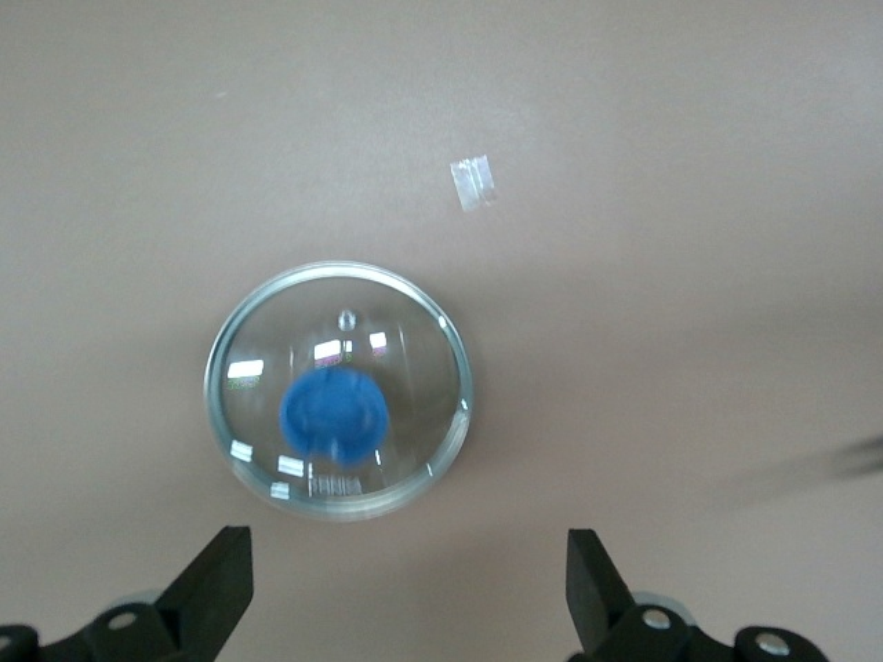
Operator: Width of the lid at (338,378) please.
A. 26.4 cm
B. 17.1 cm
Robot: B.
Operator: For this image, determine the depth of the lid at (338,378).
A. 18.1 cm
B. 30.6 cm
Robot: B.
